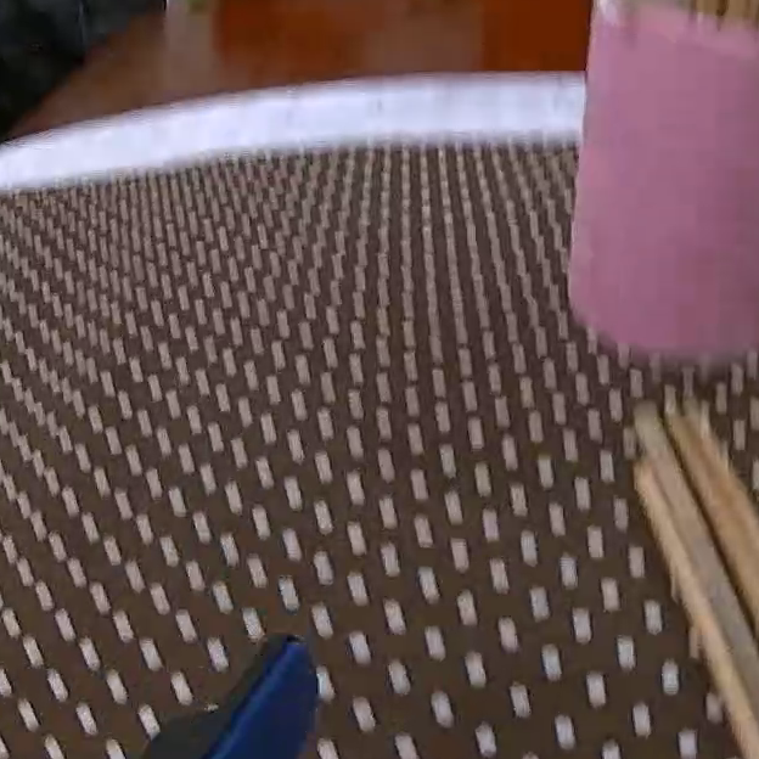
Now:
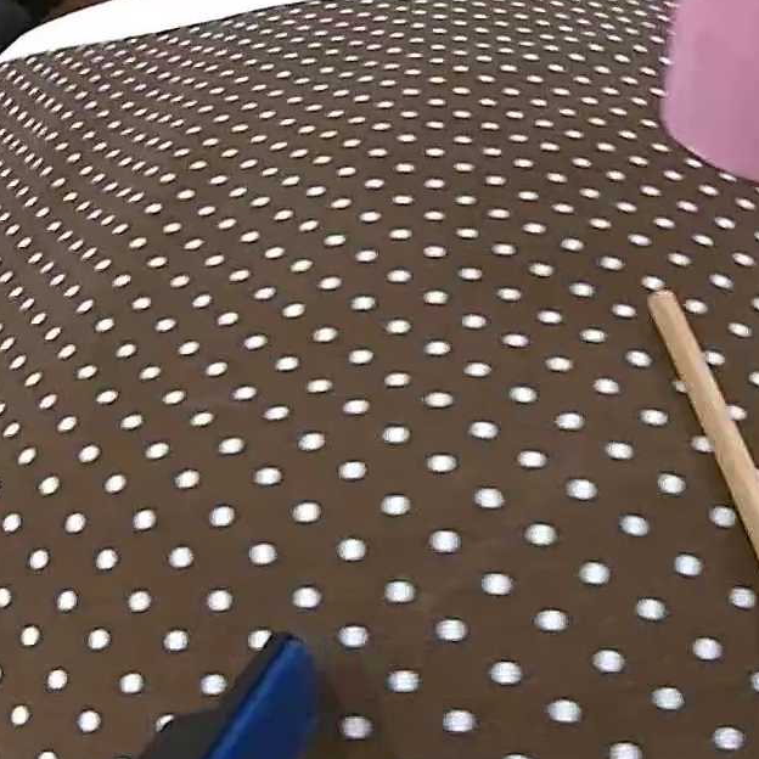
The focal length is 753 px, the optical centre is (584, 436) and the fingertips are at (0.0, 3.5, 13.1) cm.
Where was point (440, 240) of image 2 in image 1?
[375, 413]
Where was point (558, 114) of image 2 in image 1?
[479, 283]
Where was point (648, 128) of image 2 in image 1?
[558, 300]
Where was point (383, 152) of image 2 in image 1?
[319, 323]
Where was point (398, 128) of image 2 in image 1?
[333, 295]
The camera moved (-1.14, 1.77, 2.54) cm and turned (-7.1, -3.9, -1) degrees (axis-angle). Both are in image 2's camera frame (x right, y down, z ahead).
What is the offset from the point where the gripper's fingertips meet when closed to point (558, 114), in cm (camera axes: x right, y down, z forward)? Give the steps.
In image 1: (479, 283)
Lens distortion: too large to triangulate
Depth ≈ 21.8 cm
Right of the camera ≈ -0.8 cm
Down from the camera ≈ -10.0 cm
From the fingertips = (right, down, depth) − fingertips = (-0.8, -10.0, 21.8) − (0.0, 3.5, 13.1) = (-0.8, -13.5, 8.7) cm
Is that point where the fingertips would close? no
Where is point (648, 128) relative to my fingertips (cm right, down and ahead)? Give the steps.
In image 1: (558, 300)
Lens distortion: too large to triangulate
Depth ≈ 21.7 cm
Right of the camera ≈ 2.0 cm
Down from the camera ≈ -9.5 cm
From the fingertips = (right, down, depth) − fingertips = (2.0, -9.5, 21.7) − (0.0, 3.5, 13.1) = (2.0, -13.0, 8.6) cm
Is that point where the fingertips would close? no
